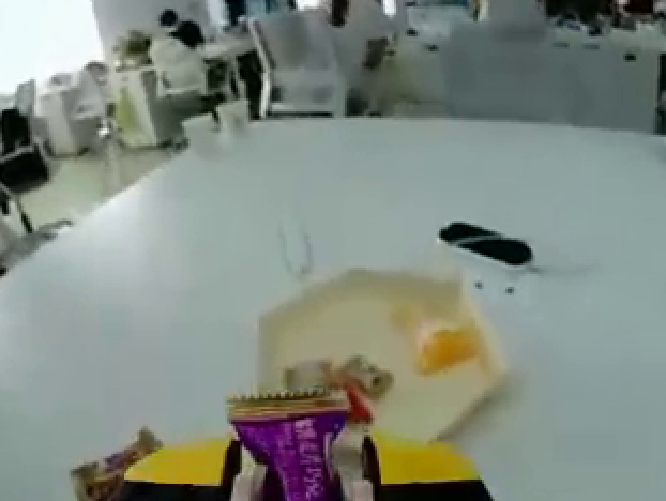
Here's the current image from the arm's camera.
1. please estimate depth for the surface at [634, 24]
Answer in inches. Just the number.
104.1
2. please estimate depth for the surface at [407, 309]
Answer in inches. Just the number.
17.1
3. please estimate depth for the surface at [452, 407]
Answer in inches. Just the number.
13.0
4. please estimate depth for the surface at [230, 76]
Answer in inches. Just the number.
141.7
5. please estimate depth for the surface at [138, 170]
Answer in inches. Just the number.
132.6
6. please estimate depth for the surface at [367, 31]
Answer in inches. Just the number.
79.3
